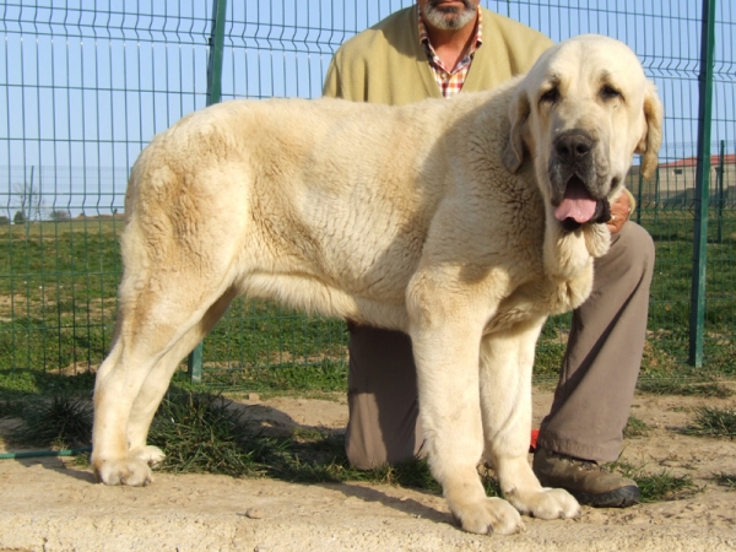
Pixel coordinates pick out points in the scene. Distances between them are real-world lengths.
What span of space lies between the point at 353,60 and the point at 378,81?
0.58ft

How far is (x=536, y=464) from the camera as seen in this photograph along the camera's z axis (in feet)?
12.3

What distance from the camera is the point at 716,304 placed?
7.85 metres

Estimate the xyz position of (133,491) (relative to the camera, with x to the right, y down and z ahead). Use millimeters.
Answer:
(-943, 864, 3537)

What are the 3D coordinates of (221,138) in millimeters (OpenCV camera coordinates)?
(-623, -587, 3746)

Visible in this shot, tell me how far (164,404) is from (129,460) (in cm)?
79

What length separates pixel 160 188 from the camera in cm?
372

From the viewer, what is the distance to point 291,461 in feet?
13.3

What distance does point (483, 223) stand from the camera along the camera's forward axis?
323 cm

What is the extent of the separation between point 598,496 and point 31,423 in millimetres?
2878

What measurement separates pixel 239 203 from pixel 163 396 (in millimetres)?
1298

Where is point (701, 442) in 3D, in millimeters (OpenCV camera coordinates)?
(1710, 853, 4523)

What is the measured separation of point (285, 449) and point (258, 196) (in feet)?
4.35

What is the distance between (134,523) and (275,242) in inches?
51.2

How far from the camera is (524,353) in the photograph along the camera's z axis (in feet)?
11.6

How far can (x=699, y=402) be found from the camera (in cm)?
564

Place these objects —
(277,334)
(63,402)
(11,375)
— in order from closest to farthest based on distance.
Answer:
1. (63,402)
2. (11,375)
3. (277,334)

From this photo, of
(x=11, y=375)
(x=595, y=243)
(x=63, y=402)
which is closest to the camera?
(x=595, y=243)

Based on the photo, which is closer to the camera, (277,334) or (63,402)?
(63,402)

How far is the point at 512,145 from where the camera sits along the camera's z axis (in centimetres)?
323

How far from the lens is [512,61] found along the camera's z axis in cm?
430

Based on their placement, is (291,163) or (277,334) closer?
(291,163)

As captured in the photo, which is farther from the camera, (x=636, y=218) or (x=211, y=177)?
(x=636, y=218)
